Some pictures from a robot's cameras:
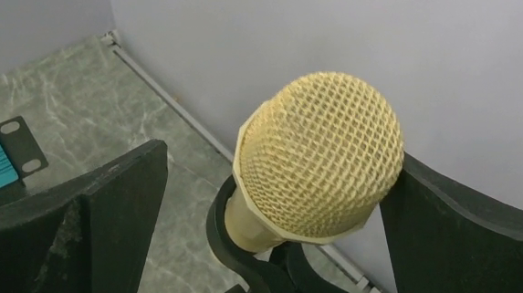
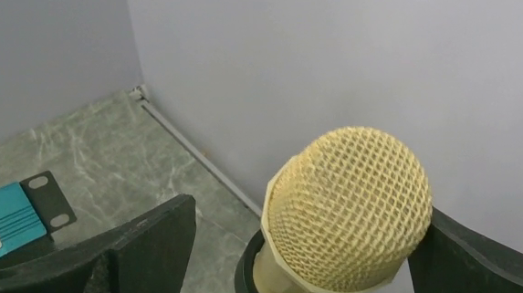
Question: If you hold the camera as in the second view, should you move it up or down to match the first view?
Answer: Down

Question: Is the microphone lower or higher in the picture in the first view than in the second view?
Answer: Higher

